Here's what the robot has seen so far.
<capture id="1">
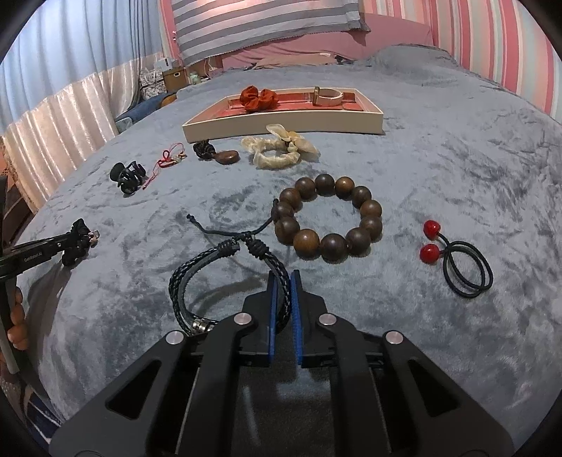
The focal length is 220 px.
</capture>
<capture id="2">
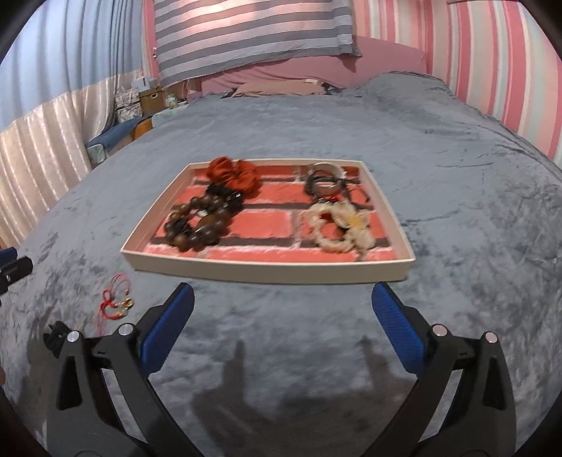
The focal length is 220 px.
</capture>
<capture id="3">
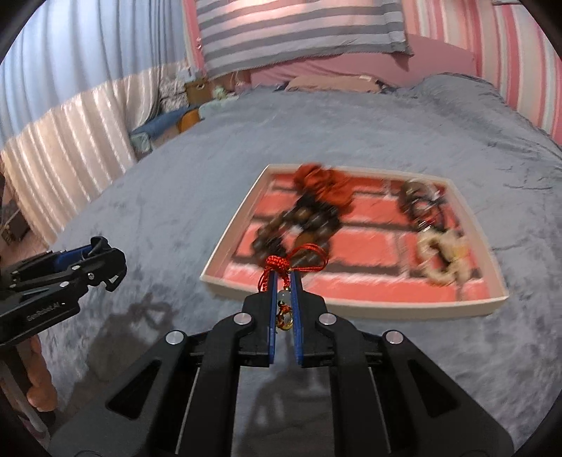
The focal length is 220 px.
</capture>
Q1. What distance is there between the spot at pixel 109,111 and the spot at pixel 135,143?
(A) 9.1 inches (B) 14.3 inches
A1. B

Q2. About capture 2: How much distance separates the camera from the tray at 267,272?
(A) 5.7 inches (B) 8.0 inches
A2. B

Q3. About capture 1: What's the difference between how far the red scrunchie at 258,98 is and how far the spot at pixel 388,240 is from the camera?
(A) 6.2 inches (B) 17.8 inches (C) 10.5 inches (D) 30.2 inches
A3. C

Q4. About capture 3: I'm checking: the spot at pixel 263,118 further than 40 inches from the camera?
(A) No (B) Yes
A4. A

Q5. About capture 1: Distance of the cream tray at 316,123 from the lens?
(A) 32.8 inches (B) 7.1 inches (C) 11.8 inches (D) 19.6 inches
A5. C

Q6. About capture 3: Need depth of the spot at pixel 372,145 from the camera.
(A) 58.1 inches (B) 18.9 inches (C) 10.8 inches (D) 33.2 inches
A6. B

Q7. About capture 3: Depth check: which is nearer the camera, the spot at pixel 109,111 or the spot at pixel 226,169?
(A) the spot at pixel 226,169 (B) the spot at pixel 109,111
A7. A

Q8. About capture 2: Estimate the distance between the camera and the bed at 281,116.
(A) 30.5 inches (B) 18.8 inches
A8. A

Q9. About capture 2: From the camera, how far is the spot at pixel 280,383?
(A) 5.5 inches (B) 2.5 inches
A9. A

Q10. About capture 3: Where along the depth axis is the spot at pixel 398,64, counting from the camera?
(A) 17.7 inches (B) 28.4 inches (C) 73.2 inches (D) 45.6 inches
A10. D

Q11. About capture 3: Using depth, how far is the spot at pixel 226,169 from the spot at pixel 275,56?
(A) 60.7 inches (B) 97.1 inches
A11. A

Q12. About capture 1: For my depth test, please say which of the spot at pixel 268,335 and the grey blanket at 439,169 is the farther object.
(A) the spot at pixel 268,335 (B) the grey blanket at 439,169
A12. B

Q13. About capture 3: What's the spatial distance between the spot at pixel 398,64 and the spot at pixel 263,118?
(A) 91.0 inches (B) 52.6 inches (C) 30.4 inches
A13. B

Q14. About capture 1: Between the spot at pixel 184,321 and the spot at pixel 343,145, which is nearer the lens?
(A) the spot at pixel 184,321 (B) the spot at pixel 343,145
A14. A

